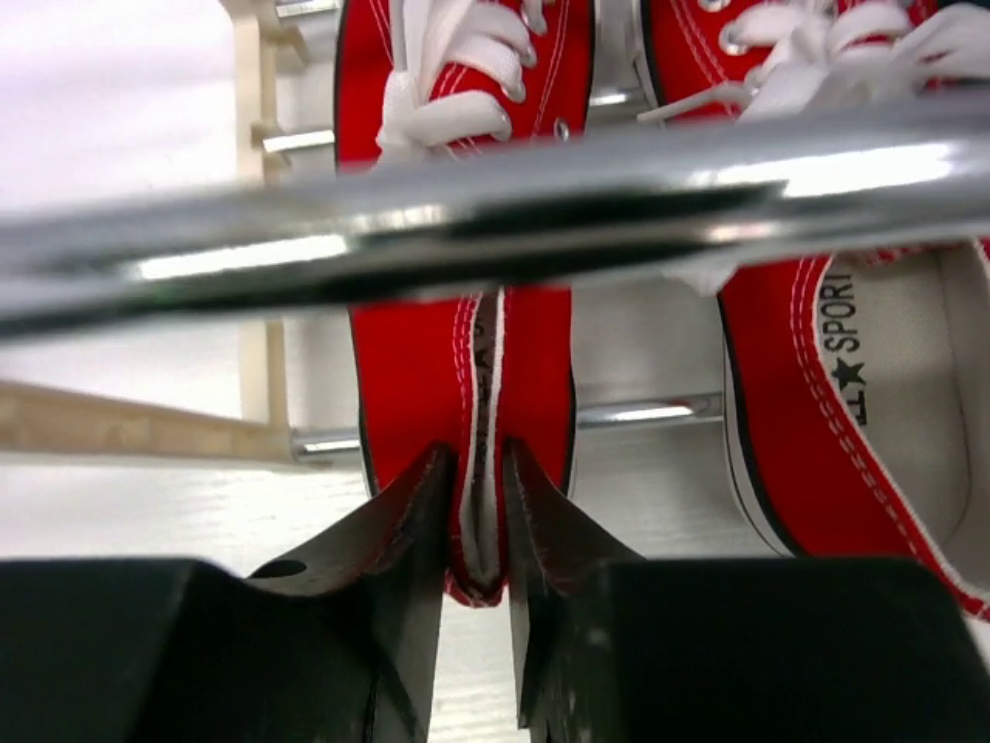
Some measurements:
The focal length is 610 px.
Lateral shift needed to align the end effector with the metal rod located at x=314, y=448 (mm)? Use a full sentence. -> The left-right offset of the metal rod located at x=314, y=448 with respect to the end effector is 56 mm left.
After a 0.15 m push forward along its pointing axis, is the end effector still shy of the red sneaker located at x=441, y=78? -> no
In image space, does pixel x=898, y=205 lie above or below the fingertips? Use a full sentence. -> In the photo, pixel x=898, y=205 is above the fingertips.
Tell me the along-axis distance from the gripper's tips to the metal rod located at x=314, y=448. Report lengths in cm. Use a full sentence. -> The approach-axis offset between the TCP and the metal rod located at x=314, y=448 is 3.2 cm.
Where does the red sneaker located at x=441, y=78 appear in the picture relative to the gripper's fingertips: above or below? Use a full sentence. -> In the picture, the red sneaker located at x=441, y=78 is above the gripper's fingertips.
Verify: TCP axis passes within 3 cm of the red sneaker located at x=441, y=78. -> no
